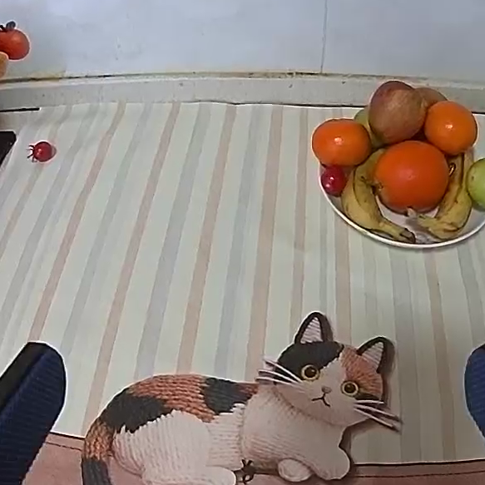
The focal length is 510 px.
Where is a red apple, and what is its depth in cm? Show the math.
Position in the image: (396, 109)
Opposite edges: (389, 82), (404, 141)
Apparent span = √((404 - 389)² + (141 - 82)²) = 61 px
Actual span ≈ 6.4 cm
Depth = focal length × actual span / apparent span = 510 × 6.4 / 61 = 53.5 cm
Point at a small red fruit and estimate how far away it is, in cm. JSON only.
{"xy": [333, 179], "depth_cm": 54.1}
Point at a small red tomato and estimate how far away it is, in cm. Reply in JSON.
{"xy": [40, 151], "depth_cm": 64.1}
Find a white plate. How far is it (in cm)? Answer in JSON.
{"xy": [454, 235], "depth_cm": 50.5}
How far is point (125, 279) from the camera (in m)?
0.51
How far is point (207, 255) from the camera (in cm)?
53.0
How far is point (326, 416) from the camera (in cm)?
40.7
